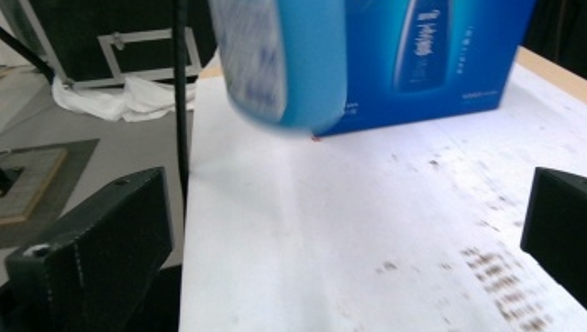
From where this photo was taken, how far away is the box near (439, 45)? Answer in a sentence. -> Relative to the camera, the box near (439, 45) sits at a depth of 380 millimeters.
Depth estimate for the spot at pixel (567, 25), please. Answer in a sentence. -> The camera sees the spot at pixel (567, 25) at a depth of 1562 millimeters.
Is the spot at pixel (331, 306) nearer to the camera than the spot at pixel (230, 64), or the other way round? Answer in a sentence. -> Weighing the spot at pixel (230, 64) against the spot at pixel (331, 306) for camera distance, the nearer is the spot at pixel (230, 64).
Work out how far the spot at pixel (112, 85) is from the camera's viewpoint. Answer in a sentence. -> The camera is separated from the spot at pixel (112, 85) by 2009 millimeters.
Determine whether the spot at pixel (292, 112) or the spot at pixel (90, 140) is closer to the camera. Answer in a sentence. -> Of the spot at pixel (90, 140) and the spot at pixel (292, 112), the one nearer the lens is the spot at pixel (292, 112).
